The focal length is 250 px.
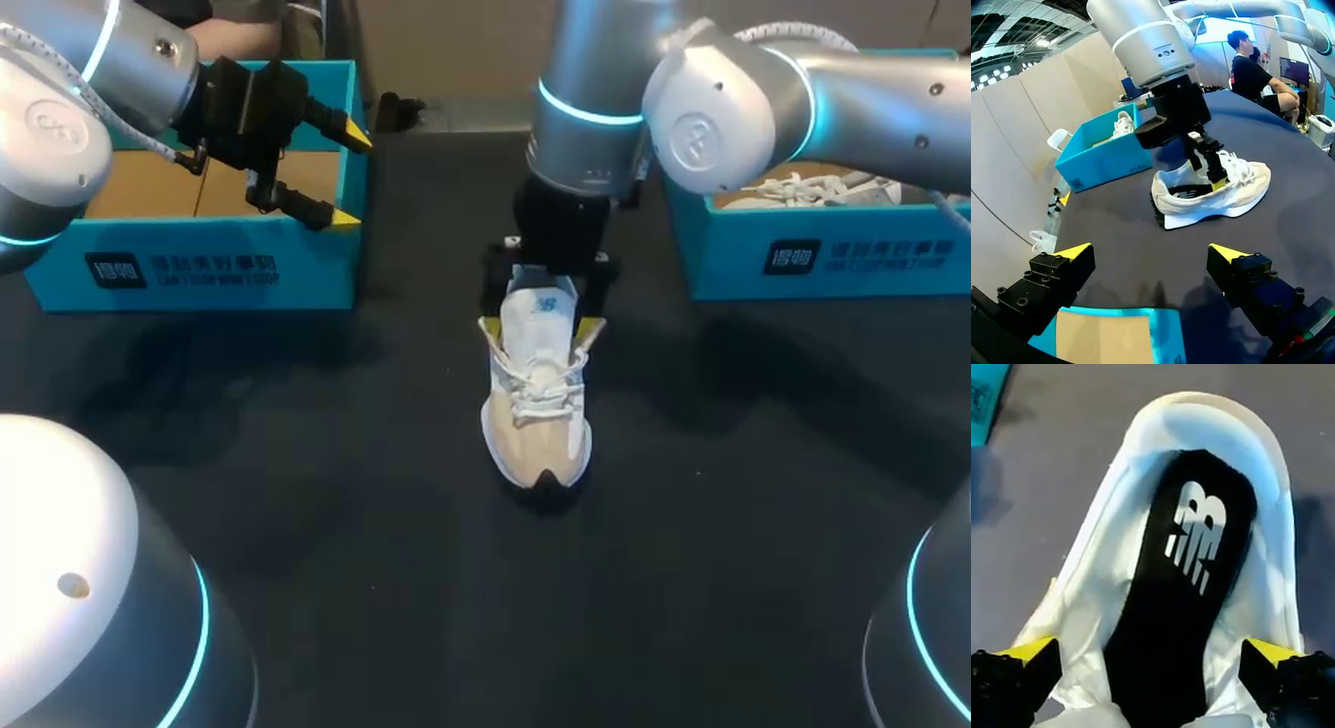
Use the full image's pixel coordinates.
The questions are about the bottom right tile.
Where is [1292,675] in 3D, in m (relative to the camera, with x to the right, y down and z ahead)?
(0.045, 0.041, 0.065)

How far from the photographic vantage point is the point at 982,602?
0.23 m

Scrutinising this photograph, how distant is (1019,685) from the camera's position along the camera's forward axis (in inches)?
2.64

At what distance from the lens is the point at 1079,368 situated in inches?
7.22

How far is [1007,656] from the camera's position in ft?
0.24

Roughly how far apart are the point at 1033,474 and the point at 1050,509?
38 millimetres

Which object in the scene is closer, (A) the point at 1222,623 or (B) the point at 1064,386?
(A) the point at 1222,623

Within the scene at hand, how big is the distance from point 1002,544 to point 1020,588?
47 millimetres

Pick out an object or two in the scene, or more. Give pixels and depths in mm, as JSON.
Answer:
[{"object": "black insole", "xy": [1181, 597], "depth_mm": 139}, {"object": "shoe", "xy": [1092, 572], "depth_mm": 111}]

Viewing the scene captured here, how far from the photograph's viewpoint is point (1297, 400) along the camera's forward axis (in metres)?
0.15

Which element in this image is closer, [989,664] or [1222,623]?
[989,664]

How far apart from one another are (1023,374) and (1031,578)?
210 millimetres

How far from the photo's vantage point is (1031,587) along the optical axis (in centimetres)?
21.2

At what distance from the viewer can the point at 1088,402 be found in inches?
7.29

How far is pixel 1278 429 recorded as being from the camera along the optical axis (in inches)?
6.30

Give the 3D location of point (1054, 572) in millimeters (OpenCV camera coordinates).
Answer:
(-84, 22, 205)

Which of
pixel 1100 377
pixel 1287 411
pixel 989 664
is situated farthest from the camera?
pixel 1100 377

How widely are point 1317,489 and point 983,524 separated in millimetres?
303
